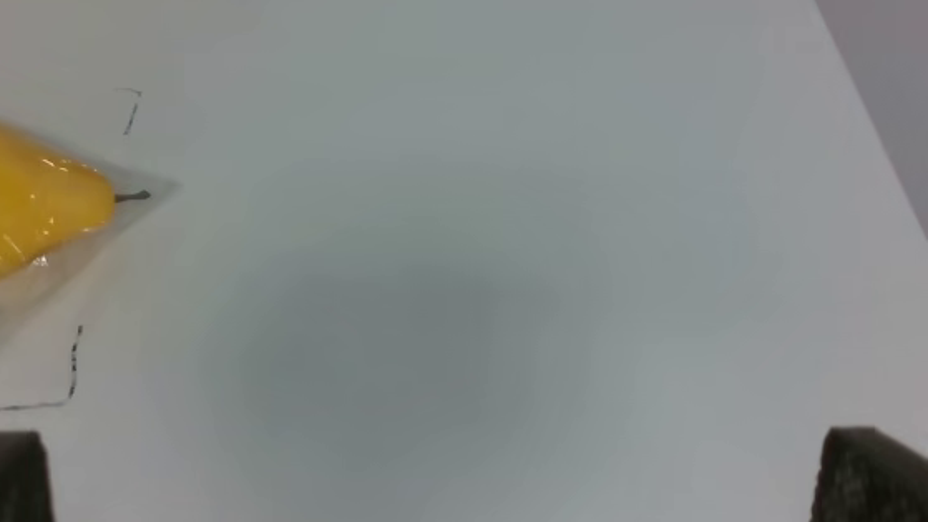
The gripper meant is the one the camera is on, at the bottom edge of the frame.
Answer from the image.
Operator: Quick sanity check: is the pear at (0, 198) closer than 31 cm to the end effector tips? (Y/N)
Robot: N
